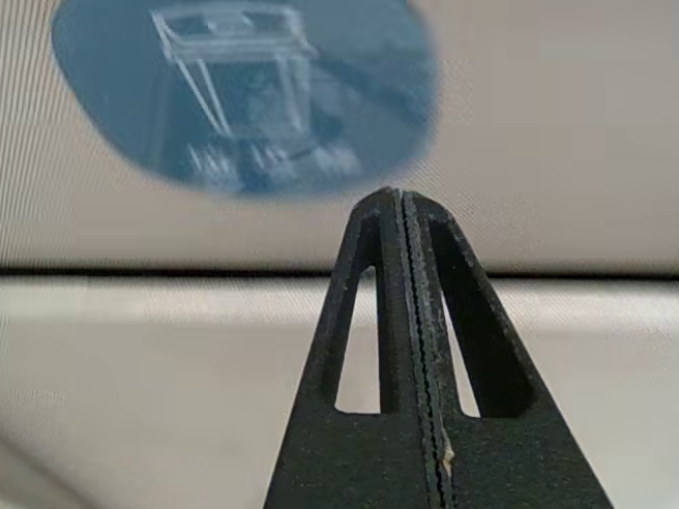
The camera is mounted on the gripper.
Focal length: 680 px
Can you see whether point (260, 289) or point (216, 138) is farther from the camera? Point (260, 289)
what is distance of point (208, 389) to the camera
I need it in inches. Roughly 12.9 inches
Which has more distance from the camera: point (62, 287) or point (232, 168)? Point (62, 287)
